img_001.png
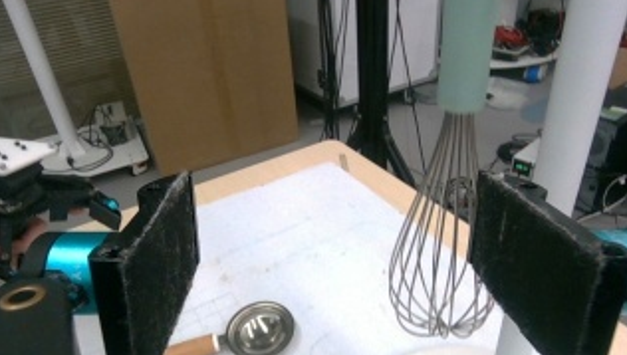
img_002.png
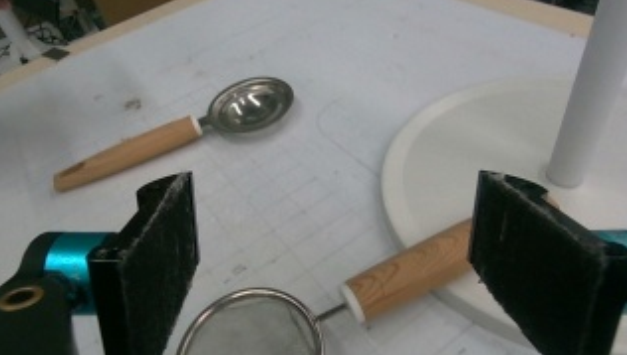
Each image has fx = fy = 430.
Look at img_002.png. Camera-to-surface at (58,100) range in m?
0.44 m

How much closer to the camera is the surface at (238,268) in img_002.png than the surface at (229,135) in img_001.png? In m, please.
1.83 m

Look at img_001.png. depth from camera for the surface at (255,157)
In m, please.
2.16 m

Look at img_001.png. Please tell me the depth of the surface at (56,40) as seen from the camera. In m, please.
2.18 m

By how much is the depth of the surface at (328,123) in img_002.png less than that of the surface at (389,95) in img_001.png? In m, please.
2.30 m

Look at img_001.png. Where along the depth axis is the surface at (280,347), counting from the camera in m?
0.43 m

